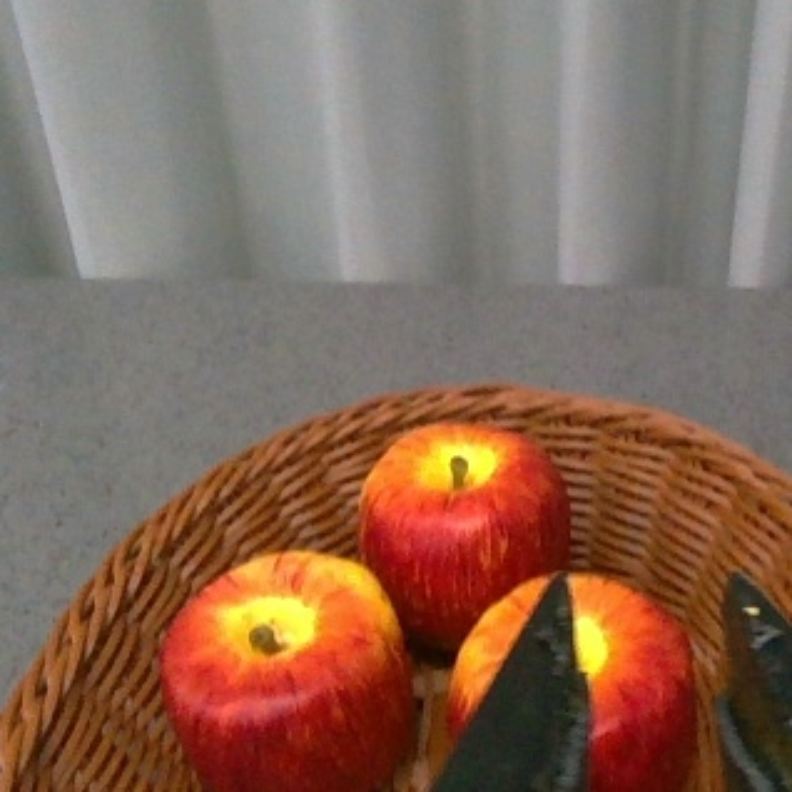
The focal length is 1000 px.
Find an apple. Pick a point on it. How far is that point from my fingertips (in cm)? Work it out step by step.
Where the fingertips would meet: pixel (626, 588), depth ≈ 10.2 cm
Apple: pixel (282, 663), depth ≈ 26.0 cm
Ahead = object depth - fingertip depth = 26.0 - 10.2 = 15.8 cm
Right of the fingertips ≈ -7.6 cm
Down from the fingertips ≈ 5.3 cm
Straight-line distance = √(ahead² + right² + down²) = √(15.8² + (-7.6)² + 5.3²) = 18.3 cm
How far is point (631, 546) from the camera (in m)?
0.365
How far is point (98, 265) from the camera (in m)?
0.619
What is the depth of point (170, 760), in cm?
29.0
